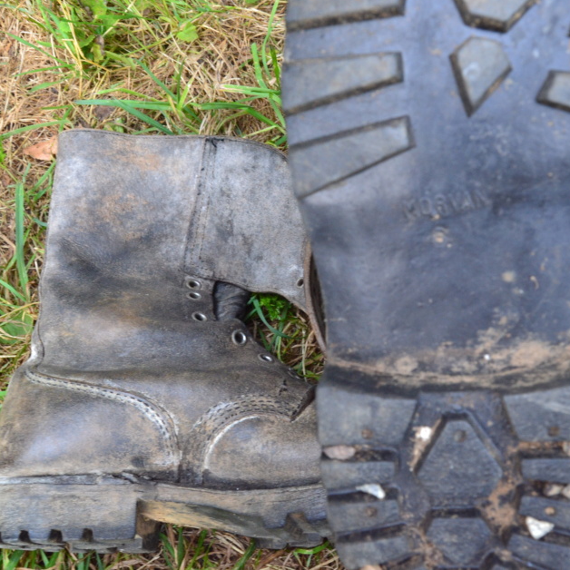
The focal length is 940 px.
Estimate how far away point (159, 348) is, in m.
0.485
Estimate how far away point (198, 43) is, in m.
0.521
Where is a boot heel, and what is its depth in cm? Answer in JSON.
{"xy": [64, 517], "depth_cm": 45.5}
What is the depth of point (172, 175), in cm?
48.8
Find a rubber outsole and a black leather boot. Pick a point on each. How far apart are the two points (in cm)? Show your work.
Rubber outsole: at (140, 514), depth ~ 46.0 cm
Black leather boot: at (159, 358), depth ~ 48.3 cm
Gap across the image ~ 7.4 cm
Depth gap = 48.3 - 46.0 = 2.3 cm
Straight-line distance = sqrt(gap across the image**2 + depth gap**2) = sqrt(7.4**2 + 2.3**2) = 7.7 cm
